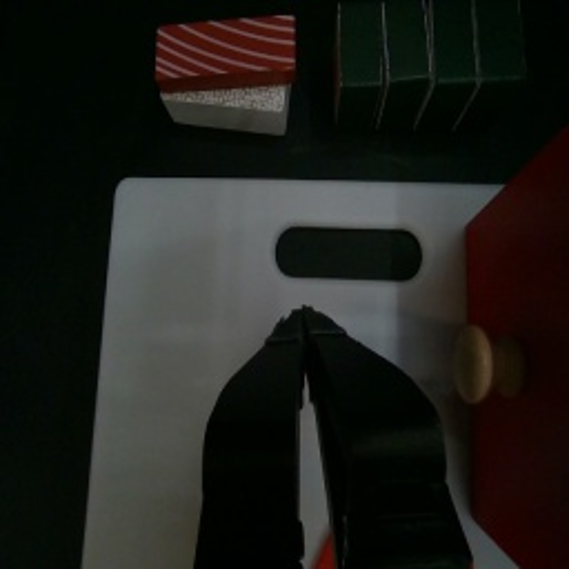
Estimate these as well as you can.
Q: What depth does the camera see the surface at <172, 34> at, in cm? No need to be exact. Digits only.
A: 20
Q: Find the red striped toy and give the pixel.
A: <223, 67>
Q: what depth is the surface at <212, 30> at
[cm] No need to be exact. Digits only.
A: 20
